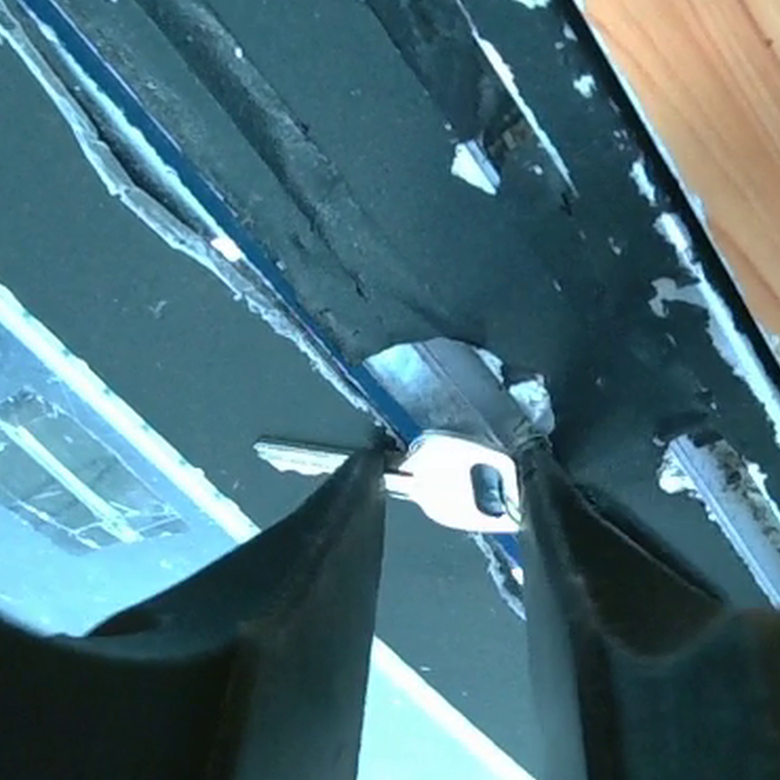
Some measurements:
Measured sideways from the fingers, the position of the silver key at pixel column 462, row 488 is 2 mm right.
